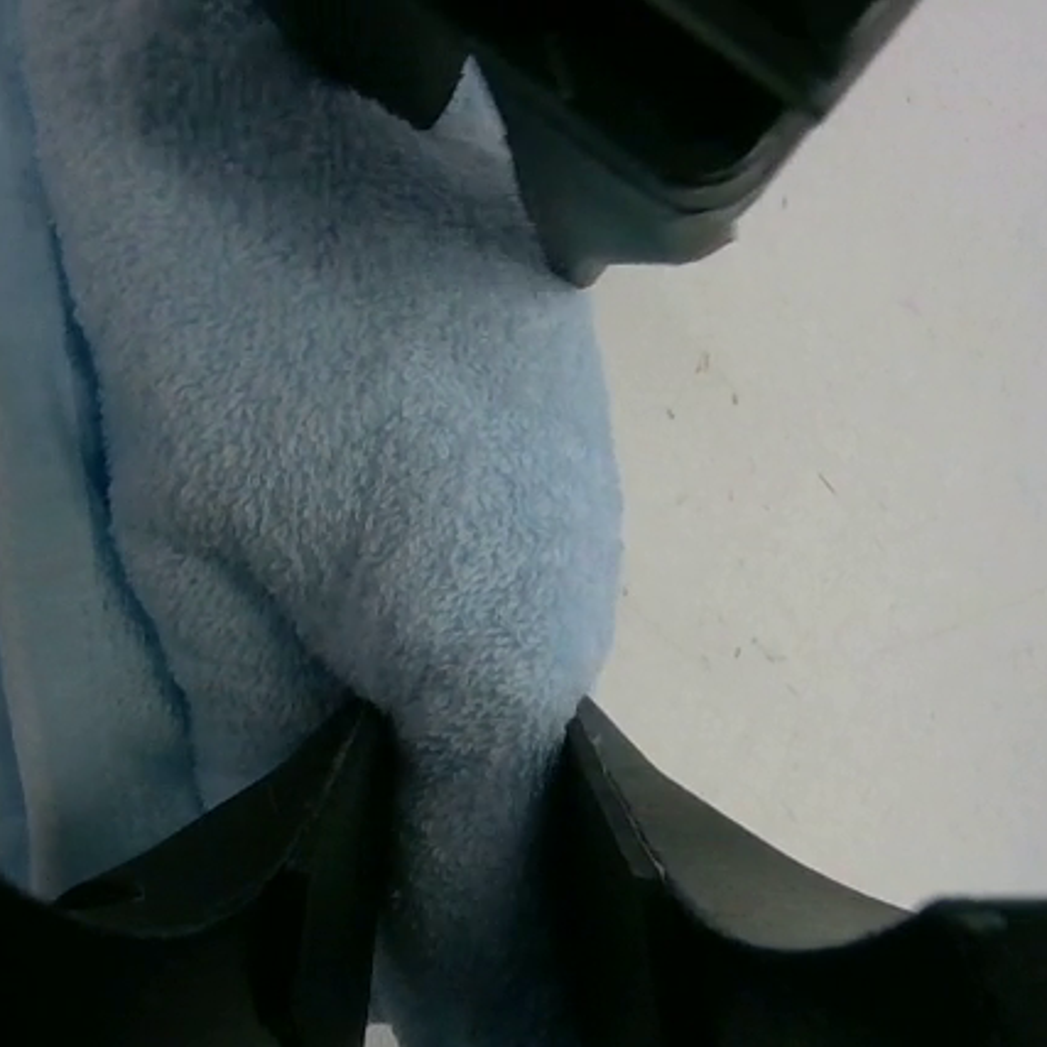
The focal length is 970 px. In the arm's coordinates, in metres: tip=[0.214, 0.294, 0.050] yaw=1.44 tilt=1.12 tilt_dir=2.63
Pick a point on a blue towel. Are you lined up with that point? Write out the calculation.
Blue towel: at (270, 420)
Where the gripper would land, going straight down: (338, 715)
Gap right in the picture ~ -0.038 m
Gap up in the picture ~ 0.038 m
Picture right, in the arm's axes = (cos(yaw), sin(yaw)) = (cos(1.44), sin(1.44)) = (0.130, 0.991)
Picture up, in the arm's axes = (-sin(yaw), cos(yaw)) = (-0.991, 0.130)
Move = gap right * picture right + gap up * picture up = -0.038 * (0.130, 0.991) + 0.038 * (-0.991, 0.130) = (-0.043, -0.033) m
Target = tip + move = (0.214, 0.294) + (-0.043, -0.033) = (0.171, 0.261) m
Length of the move = sqrt((-0.043)**2 + (-0.033)**2) = 0.054 m
Lined up (within 0.02 m)? 0.054 >= 0.02, so no
